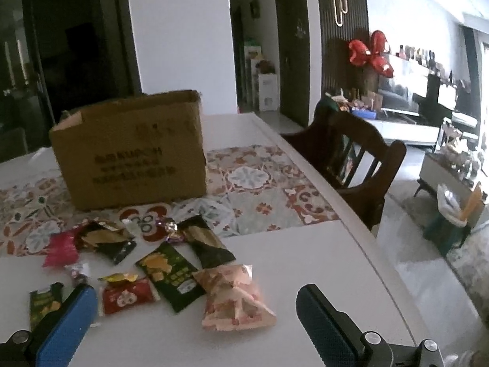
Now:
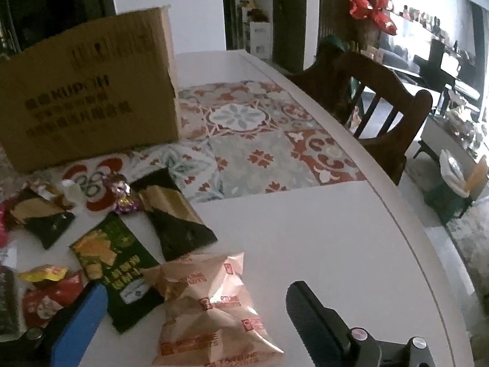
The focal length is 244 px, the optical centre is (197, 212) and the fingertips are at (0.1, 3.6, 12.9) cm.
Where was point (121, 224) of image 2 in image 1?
[173, 249]
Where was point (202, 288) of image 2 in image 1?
[229, 277]
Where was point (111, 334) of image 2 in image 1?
[171, 313]
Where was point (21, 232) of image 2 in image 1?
[91, 253]
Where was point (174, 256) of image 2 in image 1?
[210, 267]
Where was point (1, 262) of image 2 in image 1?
[78, 271]
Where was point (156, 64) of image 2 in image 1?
[195, 142]
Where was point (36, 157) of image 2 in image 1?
[96, 200]
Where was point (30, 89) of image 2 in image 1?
[101, 148]
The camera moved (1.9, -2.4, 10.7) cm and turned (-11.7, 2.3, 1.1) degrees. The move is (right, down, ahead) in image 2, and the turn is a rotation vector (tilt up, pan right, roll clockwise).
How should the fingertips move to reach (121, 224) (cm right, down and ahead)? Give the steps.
Same point in image 1: (173, 249)
Lens distortion: small
Without the rotation = (173, 249) rotated by (11.7, -2.3, -1.1) degrees = (164, 199)
Parallax in x = 164 - 121 = 43 px
Pixels from centre = 164 - 197 = -33 px
Depth = (focal length * move right - pixels from centre * move ahead) / parallax = (244 * 1.9 - (-33) * 10.7) / 43 = (463.6 - (-353.1)) / 43 = 816.7 / 43 = 19.0 cm
Right of the camera ~ -6.1 cm
Down from the camera ~ 1.0 cm
From the fingertips = (right, down, depth) - fingertips = (-6.1, 1.0, 19.0) - (0.1, 3.6, 12.9) = (-6.2, -2.6, 6.1) cm
Between the fingers? no
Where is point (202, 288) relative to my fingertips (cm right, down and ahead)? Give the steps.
Same point in image 1: (229, 277)
Lens distortion: small
Without the rotation = (229, 277) rotated by (11.7, -2.3, -1.1) degrees = (219, 225)
Parallax in y = 225 - 288 = -63 px
Pixels from centre = 225 - 212 = 13 px
Depth = (focal length * move down - pixels from centre * move ahead) / parallax = (244 * (-2.4) - 13 * 10.7) / (-63) = (-585.6 - 139.1) / (-63) = -724.7 / (-63) = 11.5 cm
Right of the camera = (x - centre x) * depth / focal length = (202 - 197) * 11.5 / 244 = 0.2 cm
Down from the camera = (y - centre y) * depth / focal length = (288 - 212) * 11.5 / 244 = 3.6 cm
From the fingertips = (right, down, depth) - fingertips = (0.2, 3.6, 11.5) - (0.1, 3.6, 12.9) = (0.1, 0.0, -1.4) cm
Between the fingers? yes
